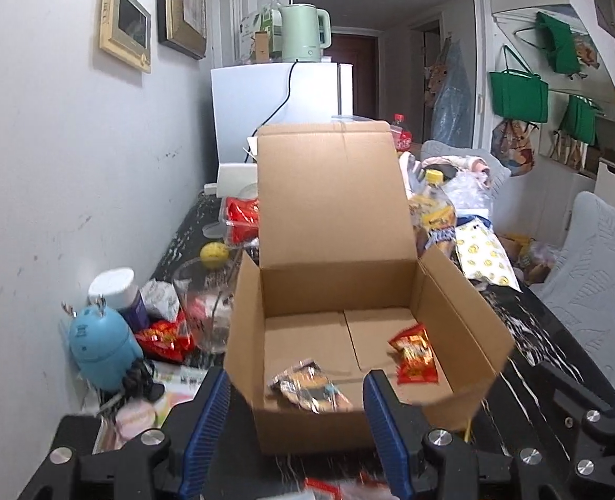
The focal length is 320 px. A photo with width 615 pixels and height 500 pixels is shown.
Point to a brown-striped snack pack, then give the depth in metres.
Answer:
(307, 388), 0.329 metres

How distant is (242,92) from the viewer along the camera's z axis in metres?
1.043

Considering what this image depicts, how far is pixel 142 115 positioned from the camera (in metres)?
0.601

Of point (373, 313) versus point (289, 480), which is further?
point (373, 313)

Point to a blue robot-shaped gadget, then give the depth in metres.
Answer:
(100, 346), 0.295 metres

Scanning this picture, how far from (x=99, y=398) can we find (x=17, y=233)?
229mm

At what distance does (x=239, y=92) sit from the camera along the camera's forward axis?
1.043 meters

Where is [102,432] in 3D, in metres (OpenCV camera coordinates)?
(-0.208, 0.178, 0.238)

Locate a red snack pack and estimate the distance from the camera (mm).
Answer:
(414, 354), 371 mm

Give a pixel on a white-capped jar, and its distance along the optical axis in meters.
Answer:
(113,288), 0.372 meters

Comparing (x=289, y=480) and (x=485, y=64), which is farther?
(x=485, y=64)

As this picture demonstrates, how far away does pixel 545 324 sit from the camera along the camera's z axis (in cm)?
44.9

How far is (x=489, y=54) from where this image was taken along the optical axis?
1584mm

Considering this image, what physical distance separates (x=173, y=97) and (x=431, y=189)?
762 mm

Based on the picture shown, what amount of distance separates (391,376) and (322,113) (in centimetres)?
100.0

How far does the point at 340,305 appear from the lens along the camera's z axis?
48.2cm

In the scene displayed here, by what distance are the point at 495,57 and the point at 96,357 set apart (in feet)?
8.006

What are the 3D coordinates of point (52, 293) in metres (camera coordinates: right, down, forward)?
(-0.302, 0.041, 0.294)

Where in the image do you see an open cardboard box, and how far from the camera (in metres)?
[378,273], 0.464 metres

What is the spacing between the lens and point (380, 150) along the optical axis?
0.512 m

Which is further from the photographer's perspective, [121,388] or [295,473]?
[121,388]

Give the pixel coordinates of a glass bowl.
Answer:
(205, 304)

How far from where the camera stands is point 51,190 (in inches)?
11.89
